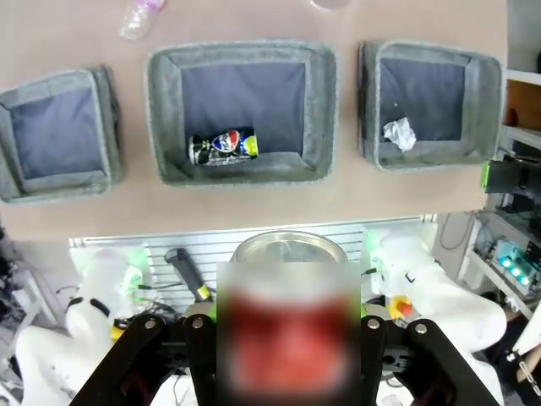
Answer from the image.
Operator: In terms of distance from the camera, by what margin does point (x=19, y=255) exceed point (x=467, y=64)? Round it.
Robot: 104 centimetres
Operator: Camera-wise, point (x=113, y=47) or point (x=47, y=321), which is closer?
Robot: point (x=113, y=47)
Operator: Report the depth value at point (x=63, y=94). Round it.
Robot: 44 centimetres
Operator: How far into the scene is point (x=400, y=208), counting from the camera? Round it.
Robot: 62 centimetres
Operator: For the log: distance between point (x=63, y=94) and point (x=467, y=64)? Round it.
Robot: 78 centimetres
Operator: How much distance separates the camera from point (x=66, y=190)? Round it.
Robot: 48 centimetres
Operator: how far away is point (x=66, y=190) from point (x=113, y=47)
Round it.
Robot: 27 centimetres
